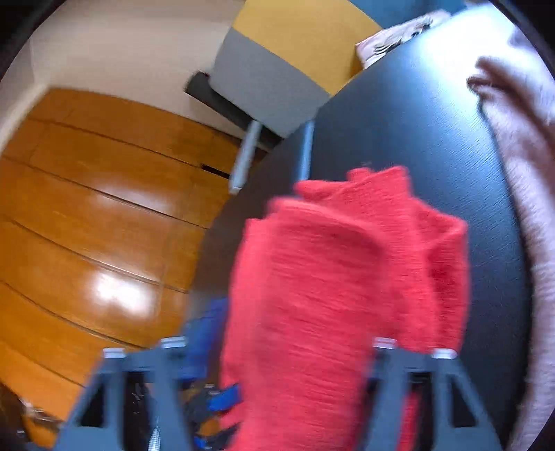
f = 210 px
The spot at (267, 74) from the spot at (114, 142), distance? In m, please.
1.007 m

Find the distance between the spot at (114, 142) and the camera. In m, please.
0.941 m

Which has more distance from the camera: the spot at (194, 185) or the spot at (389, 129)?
The spot at (194, 185)

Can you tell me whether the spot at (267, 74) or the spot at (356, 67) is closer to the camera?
The spot at (356, 67)

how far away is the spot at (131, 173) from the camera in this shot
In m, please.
1.007 m

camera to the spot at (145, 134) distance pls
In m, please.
1.052 m

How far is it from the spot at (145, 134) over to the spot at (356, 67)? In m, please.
1.234 m

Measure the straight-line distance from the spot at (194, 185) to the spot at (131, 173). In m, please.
0.410 m

